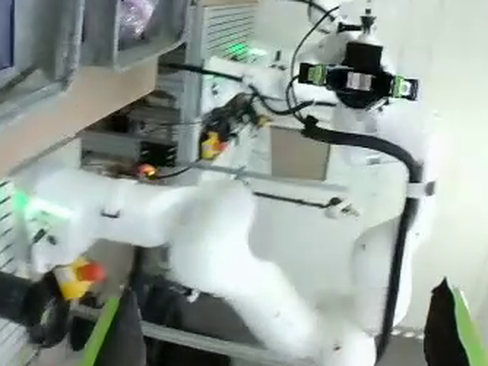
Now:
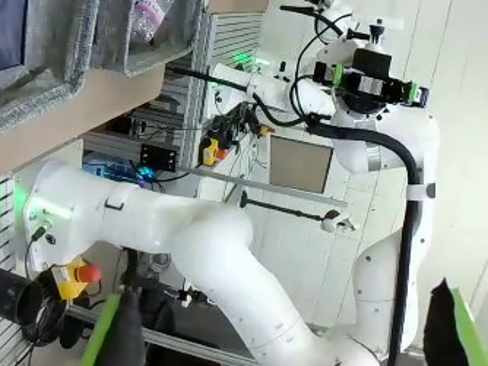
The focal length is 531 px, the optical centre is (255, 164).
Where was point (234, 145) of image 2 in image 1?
[233, 137]
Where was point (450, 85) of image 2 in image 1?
[446, 68]
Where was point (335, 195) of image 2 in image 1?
[337, 182]
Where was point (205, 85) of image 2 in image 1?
[200, 78]
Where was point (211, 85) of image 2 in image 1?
[206, 78]
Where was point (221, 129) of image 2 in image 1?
[219, 122]
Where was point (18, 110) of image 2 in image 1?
[10, 111]
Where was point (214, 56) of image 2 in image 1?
[207, 49]
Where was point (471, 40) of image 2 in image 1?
[464, 20]
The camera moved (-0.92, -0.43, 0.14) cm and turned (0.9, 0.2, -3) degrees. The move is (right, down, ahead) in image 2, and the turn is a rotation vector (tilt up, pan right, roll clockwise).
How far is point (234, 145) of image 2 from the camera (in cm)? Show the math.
In image 1: (233, 137)
Lens distortion: small
Without the rotation = (233, 137) rotated by (-0.9, -0.2, 3) degrees = (232, 144)
Parallax in x = 232 − 234 = -2 px, too small to triangulate
Depth by eye ≈ 244.4 cm
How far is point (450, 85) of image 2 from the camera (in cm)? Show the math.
In image 1: (446, 68)
Lens distortion: too large to triangulate
Depth by eye ≈ 332.5 cm
